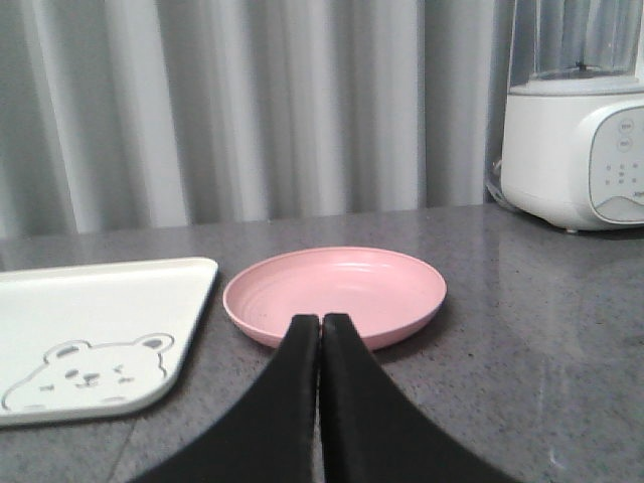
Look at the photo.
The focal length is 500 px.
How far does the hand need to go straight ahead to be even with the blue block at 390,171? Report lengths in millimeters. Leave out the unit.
no blue block in this image
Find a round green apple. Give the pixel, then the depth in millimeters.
not found
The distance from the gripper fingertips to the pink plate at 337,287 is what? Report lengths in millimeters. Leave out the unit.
382
